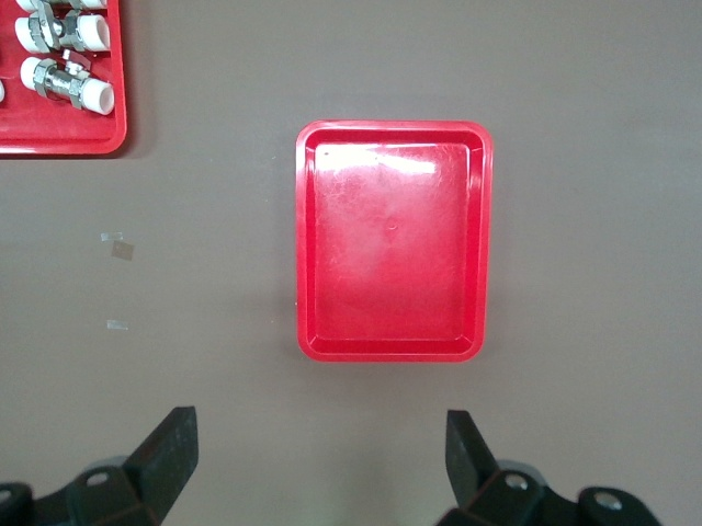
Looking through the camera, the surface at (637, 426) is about 25 inches away.
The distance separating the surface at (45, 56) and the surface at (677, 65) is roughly 33 inches.
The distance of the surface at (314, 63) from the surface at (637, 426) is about 28 inches.
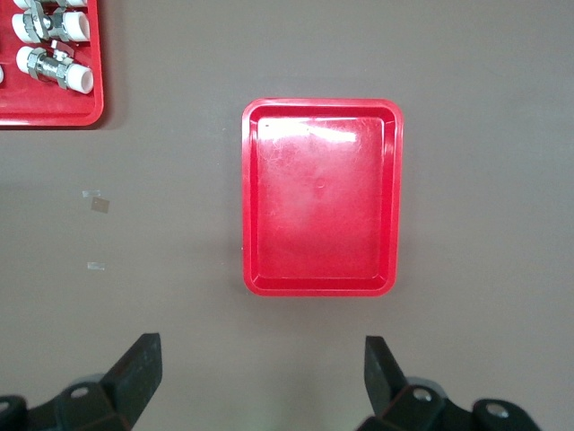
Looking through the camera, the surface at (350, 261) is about 24 inches away.
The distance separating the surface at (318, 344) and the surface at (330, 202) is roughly 10 inches.
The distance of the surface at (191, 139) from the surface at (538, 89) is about 23 inches.
